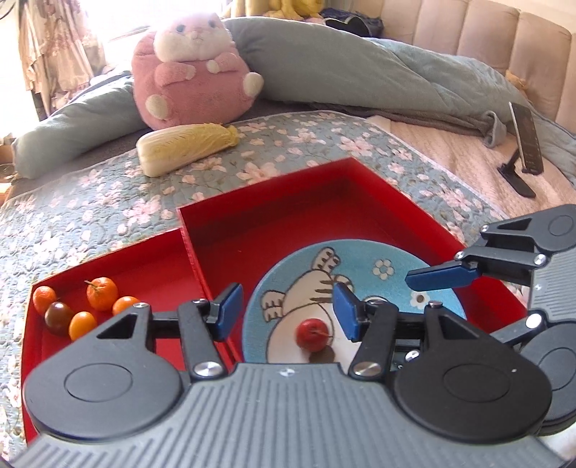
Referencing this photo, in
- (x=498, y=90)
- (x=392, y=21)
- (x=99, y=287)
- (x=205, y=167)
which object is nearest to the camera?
(x=99, y=287)

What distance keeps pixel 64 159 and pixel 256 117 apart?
0.556 meters

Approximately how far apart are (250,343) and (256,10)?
1.773m

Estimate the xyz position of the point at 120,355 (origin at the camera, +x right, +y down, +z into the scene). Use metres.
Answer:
(-0.045, 0.035, 0.056)

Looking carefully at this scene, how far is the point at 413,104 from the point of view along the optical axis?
64.1 centimetres

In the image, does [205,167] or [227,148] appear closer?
[205,167]

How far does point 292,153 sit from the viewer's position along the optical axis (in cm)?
49.5

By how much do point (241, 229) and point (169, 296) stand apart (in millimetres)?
119

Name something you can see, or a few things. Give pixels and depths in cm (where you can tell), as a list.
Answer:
- small red round fruit (312, 334): 20.6 cm
- cream floral curtain (54, 47)

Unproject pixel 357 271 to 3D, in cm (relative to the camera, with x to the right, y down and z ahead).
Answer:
(7.3, 4.8, 27.7)

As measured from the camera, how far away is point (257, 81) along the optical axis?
56.9 centimetres

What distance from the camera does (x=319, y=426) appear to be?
39mm

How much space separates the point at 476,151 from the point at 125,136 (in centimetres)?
95.3

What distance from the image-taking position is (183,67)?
1.636ft

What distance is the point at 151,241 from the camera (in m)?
0.290

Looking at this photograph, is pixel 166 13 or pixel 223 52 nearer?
pixel 223 52

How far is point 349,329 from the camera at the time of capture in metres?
0.109

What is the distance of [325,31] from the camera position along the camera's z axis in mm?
639
